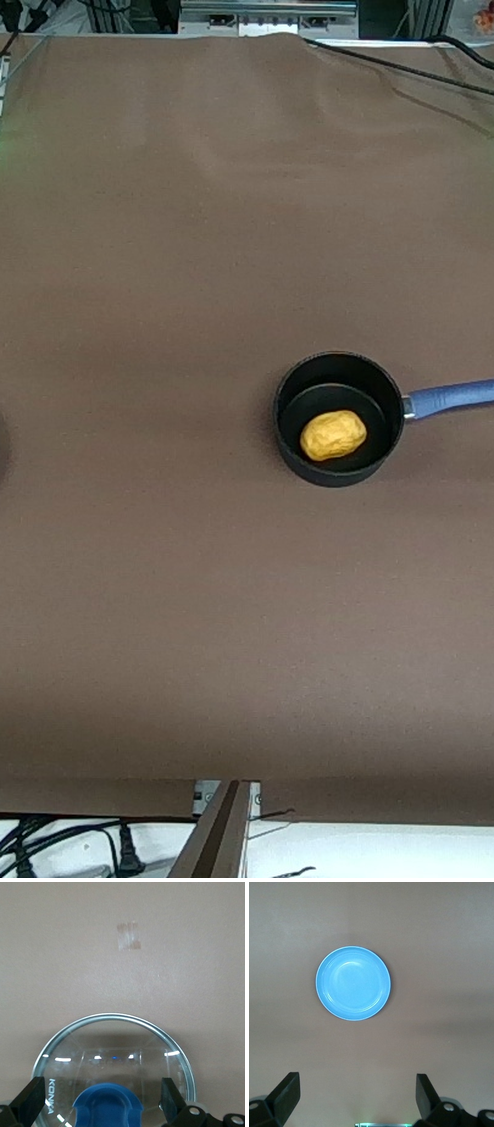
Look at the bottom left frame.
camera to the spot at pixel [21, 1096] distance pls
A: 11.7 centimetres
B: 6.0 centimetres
A
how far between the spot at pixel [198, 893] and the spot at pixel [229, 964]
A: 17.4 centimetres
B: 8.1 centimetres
B
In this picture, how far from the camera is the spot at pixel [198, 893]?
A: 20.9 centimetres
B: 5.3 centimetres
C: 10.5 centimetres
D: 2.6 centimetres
A
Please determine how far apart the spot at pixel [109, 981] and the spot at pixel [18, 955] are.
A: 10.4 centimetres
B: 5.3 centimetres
A
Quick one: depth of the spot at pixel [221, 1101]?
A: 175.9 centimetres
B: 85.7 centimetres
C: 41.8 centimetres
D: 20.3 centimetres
D
